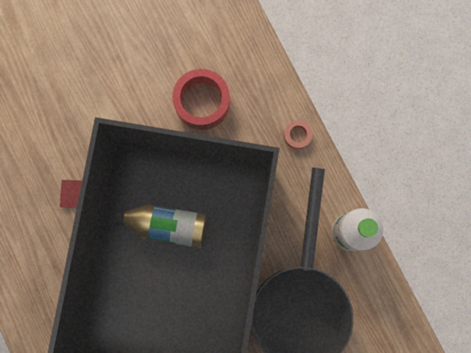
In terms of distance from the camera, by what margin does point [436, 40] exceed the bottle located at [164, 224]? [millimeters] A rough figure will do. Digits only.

1084

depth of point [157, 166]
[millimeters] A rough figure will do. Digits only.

1200

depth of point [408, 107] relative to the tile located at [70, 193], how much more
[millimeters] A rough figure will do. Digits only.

994

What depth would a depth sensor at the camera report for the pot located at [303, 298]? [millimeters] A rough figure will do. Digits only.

1169

